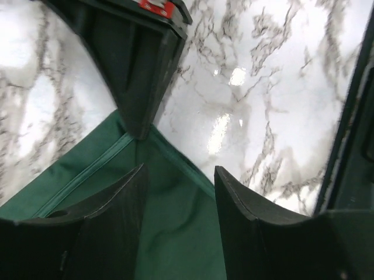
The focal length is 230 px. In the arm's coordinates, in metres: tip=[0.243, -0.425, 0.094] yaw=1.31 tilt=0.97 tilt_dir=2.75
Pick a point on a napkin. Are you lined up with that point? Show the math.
Napkin: at (170, 234)
Spot straight below the gripper: (168, 168)
Gap right in the image ≈ 0.002 m
Gap up in the image ≈ -0.062 m
Image right, in the arm's axes = (cos(yaw), sin(yaw)) = (cos(1.31), sin(1.31)) = (0.258, 0.966)
Image up, in the arm's axes = (-sin(yaw), cos(yaw)) = (-0.966, 0.258)
Move = gap right × image right + gap up × image up = 0.002 × (0.258, 0.966) + (-0.062) × (-0.966, 0.258) = (0.060, -0.014) m
Target = tip + move = (0.243, -0.425) + (0.060, -0.014) = (0.303, -0.439) m
Length of the move = √(0.060² + (-0.014)²) = 0.062 m
Lined up (within 0.02 m)? 0.062 ≥ 0.02, so no
